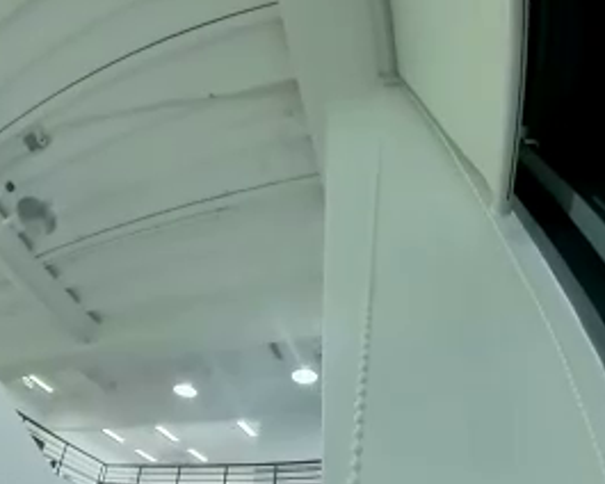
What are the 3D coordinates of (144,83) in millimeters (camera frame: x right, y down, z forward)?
(-590, -623, 1296)

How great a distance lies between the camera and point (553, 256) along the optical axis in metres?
0.28

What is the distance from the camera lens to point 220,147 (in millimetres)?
1443

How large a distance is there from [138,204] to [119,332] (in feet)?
3.00

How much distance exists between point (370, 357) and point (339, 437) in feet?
0.24

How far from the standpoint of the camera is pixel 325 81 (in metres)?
1.09

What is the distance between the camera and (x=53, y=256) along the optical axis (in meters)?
1.82

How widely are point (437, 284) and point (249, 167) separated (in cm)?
127.1

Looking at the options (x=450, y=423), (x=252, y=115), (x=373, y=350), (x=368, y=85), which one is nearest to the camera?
(x=450, y=423)

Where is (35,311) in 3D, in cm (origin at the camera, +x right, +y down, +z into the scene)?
(-183.1, 35.3, 205.9)

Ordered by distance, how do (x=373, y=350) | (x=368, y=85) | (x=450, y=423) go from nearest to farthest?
1. (x=450, y=423)
2. (x=373, y=350)
3. (x=368, y=85)

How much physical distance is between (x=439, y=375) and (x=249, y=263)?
1.59m

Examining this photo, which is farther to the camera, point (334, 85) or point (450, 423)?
point (334, 85)

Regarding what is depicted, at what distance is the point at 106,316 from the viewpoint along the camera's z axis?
6.908 ft

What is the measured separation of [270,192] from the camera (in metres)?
1.56

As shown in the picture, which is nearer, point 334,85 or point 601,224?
point 601,224

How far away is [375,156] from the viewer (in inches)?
23.76

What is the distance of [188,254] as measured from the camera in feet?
5.82

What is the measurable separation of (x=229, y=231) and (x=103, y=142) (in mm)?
676

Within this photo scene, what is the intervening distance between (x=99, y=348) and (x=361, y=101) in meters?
2.05

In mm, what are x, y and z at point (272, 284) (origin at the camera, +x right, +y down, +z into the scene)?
(-162, 221, 1857)

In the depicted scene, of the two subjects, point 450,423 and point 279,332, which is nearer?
point 450,423

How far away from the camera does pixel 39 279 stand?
1843 millimetres
